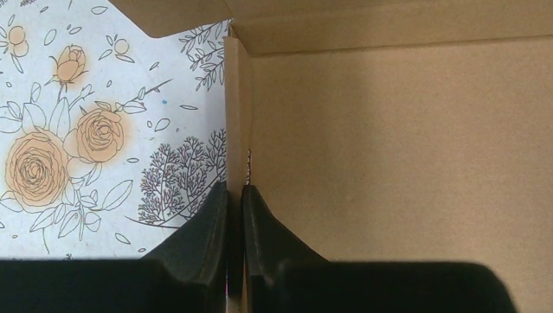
From where the picture was taken, the surface at (234, 86) is about 13.9 cm away.
The estimated depth of the surface at (205, 192) from the camera is 16.3 cm.
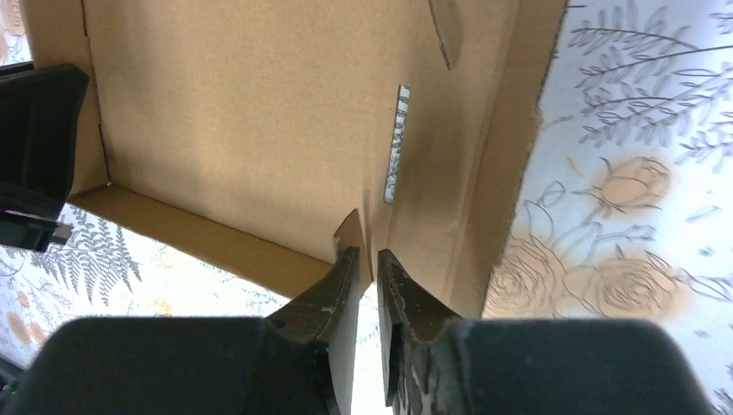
From where the picture was taken, the surface at (257, 196) is about 19.4 cm away.
The estimated depth of the surface at (146, 303) from the camera is 27.3 cm.
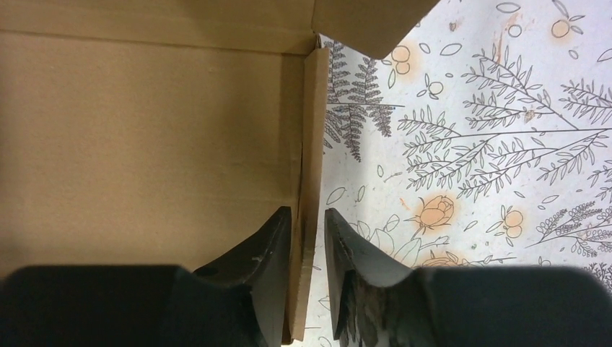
From where the picture was taken, the surface at (389, 135) is about 15.7 cm away.
The estimated depth of the surface at (374, 97) from the camera is 15.3 cm.
